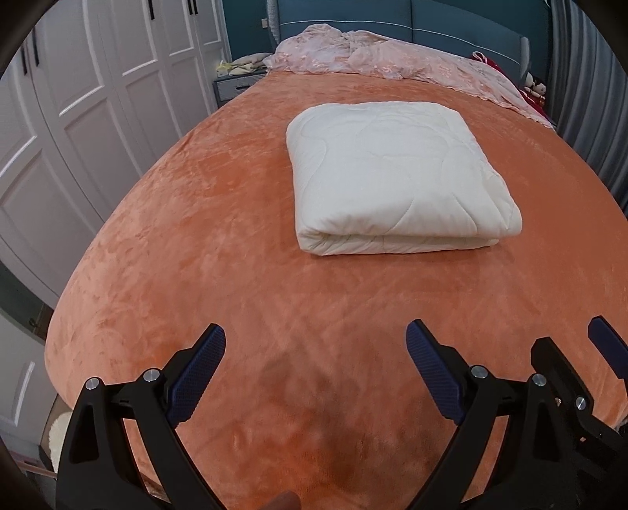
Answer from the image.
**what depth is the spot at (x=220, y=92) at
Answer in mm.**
1407 mm

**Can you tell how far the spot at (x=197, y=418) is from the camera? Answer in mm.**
167 mm

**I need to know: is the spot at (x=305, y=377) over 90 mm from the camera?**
Yes

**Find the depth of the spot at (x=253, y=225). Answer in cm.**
31.5 cm

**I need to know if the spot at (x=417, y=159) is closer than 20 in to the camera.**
Yes

